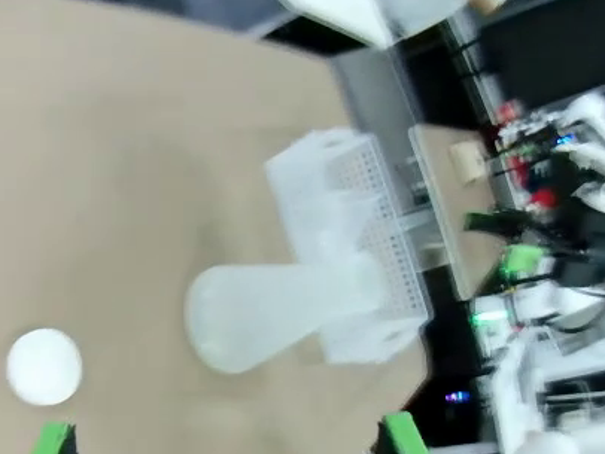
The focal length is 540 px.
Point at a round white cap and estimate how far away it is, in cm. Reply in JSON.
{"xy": [43, 362], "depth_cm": 35.6}
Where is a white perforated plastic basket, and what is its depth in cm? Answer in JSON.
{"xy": [312, 168], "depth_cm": 61.6}
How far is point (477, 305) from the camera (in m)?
1.79
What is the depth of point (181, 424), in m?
0.45
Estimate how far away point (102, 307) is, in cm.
41.9
